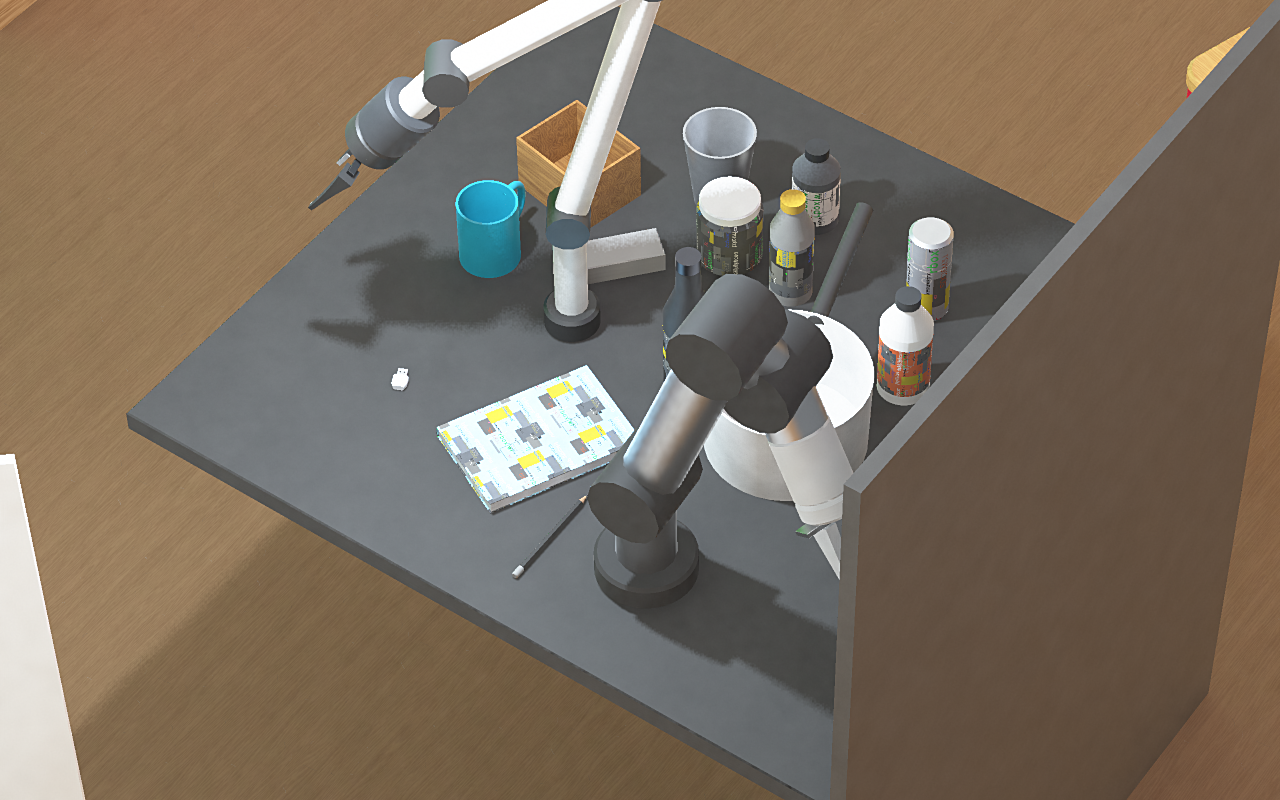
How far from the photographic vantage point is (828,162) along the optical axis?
4.593 m

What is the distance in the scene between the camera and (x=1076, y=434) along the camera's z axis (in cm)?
413.7

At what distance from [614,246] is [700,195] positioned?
0.128 metres

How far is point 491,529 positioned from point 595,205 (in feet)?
1.663

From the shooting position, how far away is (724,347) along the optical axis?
3875mm

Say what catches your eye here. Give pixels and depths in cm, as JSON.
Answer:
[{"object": "USB stick", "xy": [400, 379], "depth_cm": 449.1}, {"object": "jar", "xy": [729, 226], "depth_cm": 454.3}]

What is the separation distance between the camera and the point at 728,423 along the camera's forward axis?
4307 mm

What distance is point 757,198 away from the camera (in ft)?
14.950

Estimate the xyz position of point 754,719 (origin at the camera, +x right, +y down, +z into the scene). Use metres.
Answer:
(0.126, 0.353, 4.159)

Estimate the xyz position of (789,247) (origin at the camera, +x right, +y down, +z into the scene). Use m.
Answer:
(0.179, -0.182, 4.501)

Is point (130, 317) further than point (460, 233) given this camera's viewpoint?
Yes

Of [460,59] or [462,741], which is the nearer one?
[460,59]

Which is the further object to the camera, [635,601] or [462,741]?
[462,741]

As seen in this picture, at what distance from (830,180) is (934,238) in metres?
0.192

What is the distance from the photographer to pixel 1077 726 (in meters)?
4.658

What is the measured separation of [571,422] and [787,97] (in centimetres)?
62.8

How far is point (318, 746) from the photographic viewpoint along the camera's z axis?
508.9cm

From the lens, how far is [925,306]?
4.531 m
